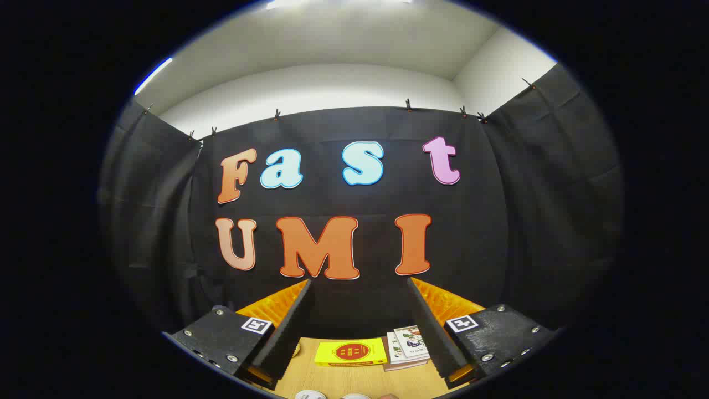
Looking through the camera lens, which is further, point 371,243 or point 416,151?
point 416,151

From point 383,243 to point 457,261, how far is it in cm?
38.7

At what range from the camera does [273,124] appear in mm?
878

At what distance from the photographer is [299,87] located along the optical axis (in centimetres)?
106.7

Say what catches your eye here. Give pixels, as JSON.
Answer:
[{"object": "wooden counter", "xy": [355, 382]}, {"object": "yellow book", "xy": [350, 352]}]

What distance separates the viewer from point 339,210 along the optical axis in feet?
2.56

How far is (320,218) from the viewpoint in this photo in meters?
0.77

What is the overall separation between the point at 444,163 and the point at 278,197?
0.84 m

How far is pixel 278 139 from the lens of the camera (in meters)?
0.85

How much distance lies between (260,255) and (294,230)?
0.24m

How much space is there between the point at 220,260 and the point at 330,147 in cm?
93.3

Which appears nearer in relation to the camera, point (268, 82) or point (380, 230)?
point (380, 230)

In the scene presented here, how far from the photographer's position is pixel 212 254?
749 millimetres

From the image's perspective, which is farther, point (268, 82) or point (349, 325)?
point (268, 82)

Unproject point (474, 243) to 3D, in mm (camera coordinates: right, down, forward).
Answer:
(566, 207, 759)

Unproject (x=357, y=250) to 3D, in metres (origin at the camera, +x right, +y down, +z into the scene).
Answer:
(-0.012, 0.214, 0.747)

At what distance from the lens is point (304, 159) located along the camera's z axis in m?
0.83

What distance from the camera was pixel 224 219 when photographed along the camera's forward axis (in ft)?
2.52
